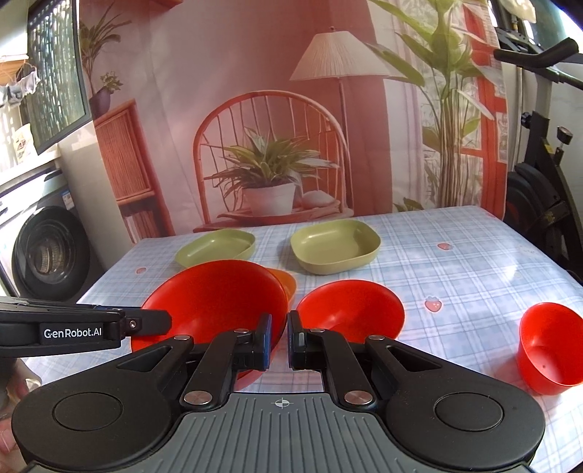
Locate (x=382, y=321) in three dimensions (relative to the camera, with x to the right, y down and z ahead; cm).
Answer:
(11.9, 7.7, 28.9)

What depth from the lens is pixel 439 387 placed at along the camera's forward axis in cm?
5.4

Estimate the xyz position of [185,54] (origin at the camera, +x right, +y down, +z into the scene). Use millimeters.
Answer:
(-243, -523, 539)

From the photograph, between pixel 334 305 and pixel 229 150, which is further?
pixel 229 150

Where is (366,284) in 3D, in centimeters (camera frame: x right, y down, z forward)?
(10.4, 3.6, 31.3)

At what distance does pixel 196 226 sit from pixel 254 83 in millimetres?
451

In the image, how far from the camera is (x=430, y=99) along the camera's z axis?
1.732 feet

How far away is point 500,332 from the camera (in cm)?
24.1

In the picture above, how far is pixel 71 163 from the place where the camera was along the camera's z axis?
112.9 centimetres

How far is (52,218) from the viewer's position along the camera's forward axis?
3.415ft

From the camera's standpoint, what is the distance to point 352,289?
32.0 centimetres

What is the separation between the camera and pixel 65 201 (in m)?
1.150

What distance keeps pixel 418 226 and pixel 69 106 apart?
1988 millimetres

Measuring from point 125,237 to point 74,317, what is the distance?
1.450 metres

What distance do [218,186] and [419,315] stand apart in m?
0.607

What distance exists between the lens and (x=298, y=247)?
0.485 m

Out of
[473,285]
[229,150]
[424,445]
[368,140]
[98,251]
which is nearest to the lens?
[424,445]

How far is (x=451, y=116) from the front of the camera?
20.99 inches

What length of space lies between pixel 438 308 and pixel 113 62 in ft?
3.214

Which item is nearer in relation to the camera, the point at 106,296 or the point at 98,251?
the point at 106,296

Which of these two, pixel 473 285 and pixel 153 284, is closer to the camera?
pixel 473 285

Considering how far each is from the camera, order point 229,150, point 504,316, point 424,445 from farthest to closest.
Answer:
1. point 229,150
2. point 504,316
3. point 424,445

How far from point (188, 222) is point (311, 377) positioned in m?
0.657
